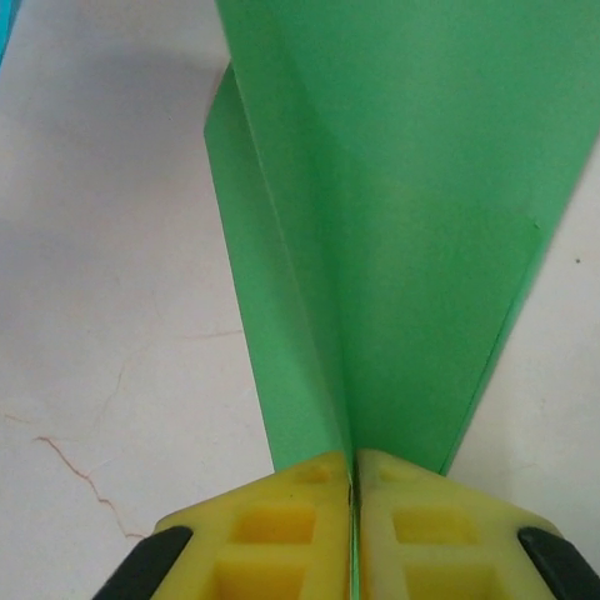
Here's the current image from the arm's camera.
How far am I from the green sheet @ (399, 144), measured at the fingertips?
~0.068 m
